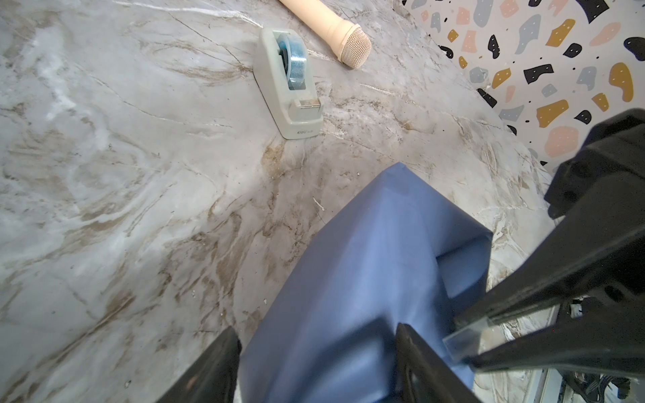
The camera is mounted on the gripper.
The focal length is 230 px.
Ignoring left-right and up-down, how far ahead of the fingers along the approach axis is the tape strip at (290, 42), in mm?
~238 mm

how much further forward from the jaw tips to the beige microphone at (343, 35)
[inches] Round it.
~13 in

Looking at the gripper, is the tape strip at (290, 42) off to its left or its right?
left

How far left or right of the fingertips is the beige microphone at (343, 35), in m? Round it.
right by 0.04 m

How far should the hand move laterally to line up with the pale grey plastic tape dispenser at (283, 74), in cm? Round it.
left by 4 cm

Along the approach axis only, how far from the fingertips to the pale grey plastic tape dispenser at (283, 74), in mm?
~234 mm

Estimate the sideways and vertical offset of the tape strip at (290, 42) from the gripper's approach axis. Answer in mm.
left by 27 mm and up by 133 mm

